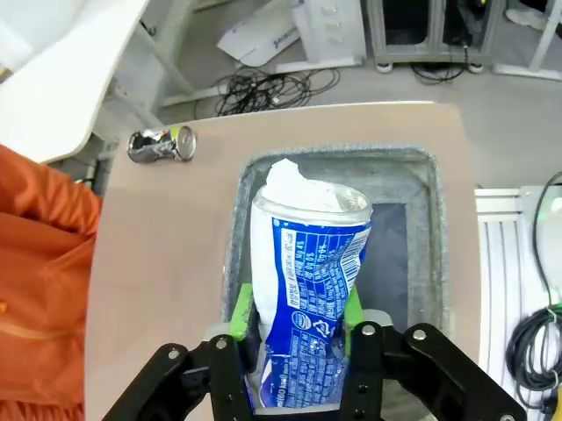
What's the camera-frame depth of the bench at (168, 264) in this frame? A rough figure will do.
44 cm
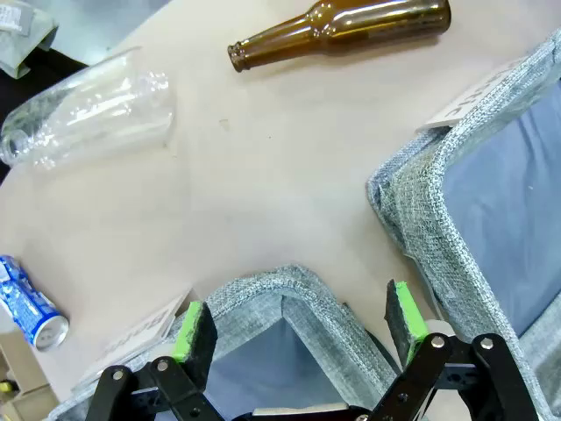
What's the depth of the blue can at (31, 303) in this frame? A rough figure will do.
25 cm
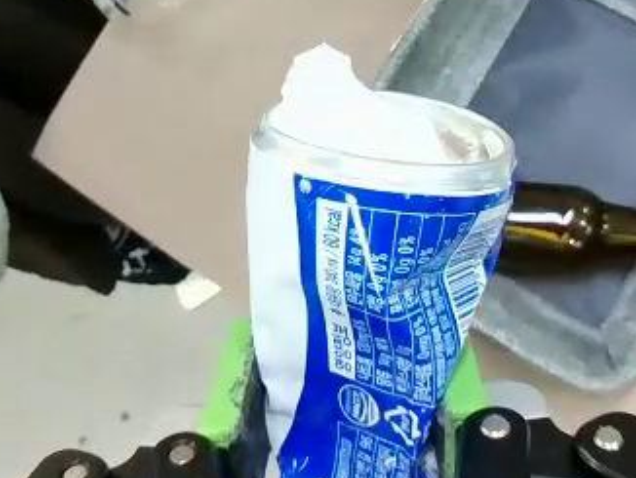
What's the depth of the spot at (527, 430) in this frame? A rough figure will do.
11 cm
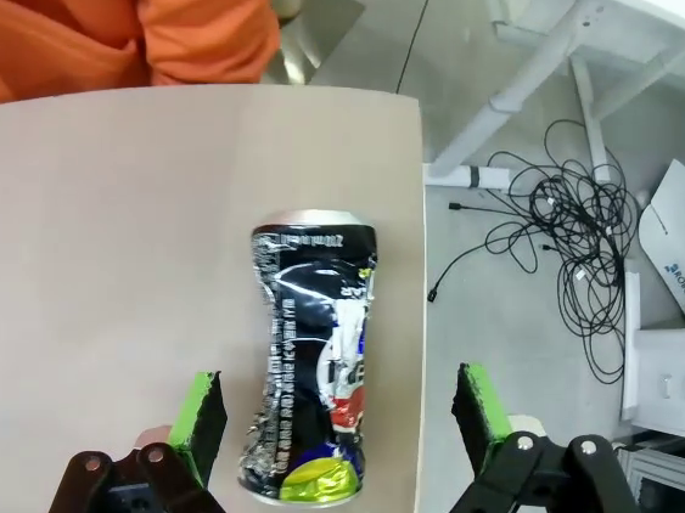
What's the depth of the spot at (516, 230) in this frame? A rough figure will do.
116 cm
